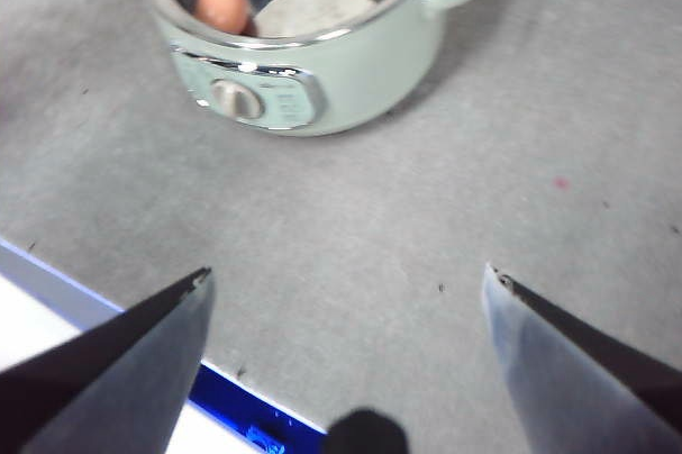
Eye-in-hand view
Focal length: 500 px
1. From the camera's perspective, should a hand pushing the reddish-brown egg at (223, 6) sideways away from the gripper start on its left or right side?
right
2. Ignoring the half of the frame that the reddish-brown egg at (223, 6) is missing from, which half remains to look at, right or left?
left
